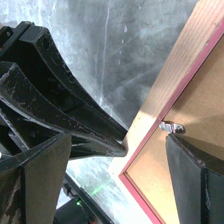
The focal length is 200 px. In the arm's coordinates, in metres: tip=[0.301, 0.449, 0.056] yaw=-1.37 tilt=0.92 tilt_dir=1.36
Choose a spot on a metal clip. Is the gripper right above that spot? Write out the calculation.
Metal clip: at (172, 127)
Spot straight below the gripper: (141, 125)
Offset right in the picture ≈ 0.023 m
Offset up in the picture ≈ 0.006 m
Picture right, in the arm's axes = (cos(yaw), sin(yaw)) = (cos(-1.37), sin(-1.37)) = (0.199, -0.980)
Picture up, in the arm's axes = (-sin(yaw), cos(yaw)) = (0.980, 0.199)
Move = offset right × picture right + offset up × picture up = 0.023 × (0.199, -0.980) + 0.006 × (0.980, 0.199) = (0.010, -0.021) m
Goal = tip + move = (0.301, 0.449) + (0.010, -0.021) = (0.311, 0.428) m
Length of the move = √(0.010² + (-0.021)²) = 0.023 m
Lined up (within 0.02 m)? 0.023 ≥ 0.02, so no
